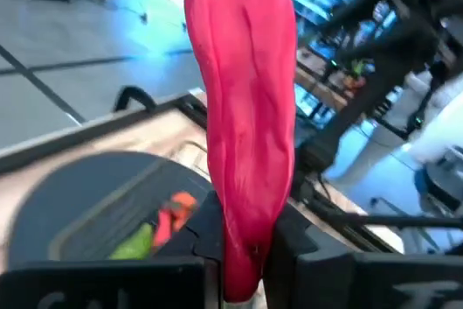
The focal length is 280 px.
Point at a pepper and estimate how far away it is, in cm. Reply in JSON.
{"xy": [246, 116], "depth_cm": 8.2}
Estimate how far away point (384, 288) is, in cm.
3.6
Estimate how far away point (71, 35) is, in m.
2.67
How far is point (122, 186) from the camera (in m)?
0.50
